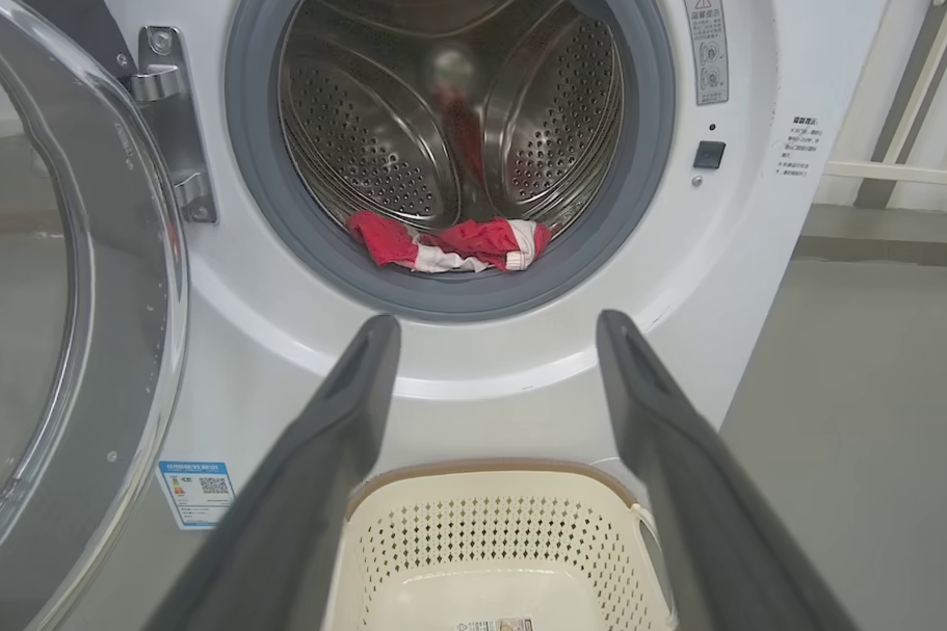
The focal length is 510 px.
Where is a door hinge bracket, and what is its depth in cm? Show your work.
Position in the image: (169, 121)
Edges: (147, 26), (186, 219)
Size in pixels = sqrt((186 - 147)**2 + (219 - 26)**2) = 197 px
Physical size ~ 13.7 cm
Depth = focal length * physical size / size in pixels = 510 * 13.7 / 197 = 35.5 cm
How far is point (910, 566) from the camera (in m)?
0.620
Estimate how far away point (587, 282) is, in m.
0.468
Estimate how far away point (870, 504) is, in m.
0.700
